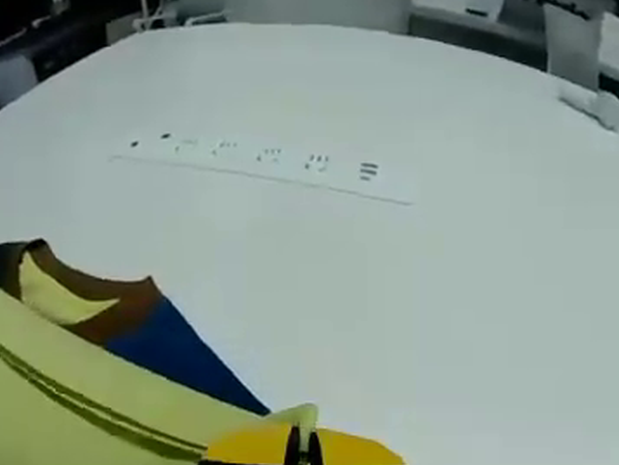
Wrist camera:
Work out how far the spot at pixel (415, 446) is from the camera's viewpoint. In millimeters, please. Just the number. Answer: 140
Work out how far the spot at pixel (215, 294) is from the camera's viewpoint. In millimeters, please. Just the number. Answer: 202
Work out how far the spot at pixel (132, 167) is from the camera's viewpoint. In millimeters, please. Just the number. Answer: 303
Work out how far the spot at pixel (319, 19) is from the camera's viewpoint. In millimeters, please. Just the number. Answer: 2153
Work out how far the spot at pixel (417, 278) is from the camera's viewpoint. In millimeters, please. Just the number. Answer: 213
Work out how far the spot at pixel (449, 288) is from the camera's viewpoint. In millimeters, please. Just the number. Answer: 208
